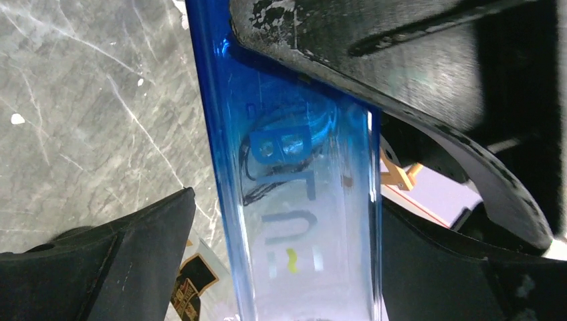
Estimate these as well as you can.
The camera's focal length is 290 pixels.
In this image, the depth of pixel (408, 79) is roughly 8.4 centimeters.
Pixel (149, 227) has a depth from the camera of 10.2 centimeters.
Pixel (329, 119) has a depth from the camera of 10.0 centimeters.
The z-distance from the camera to pixel (129, 210) is 39.1 centimeters.
The camera is separated from pixel (515, 201) by 9.3 centimeters.
From the viewpoint of this photo, pixel (12, 150) is 25.7 centimeters away.
The camera sees pixel (287, 111) at a depth of 9.8 centimeters.
Pixel (515, 201) and pixel (329, 119) sit about 6.6 centimeters from each other.
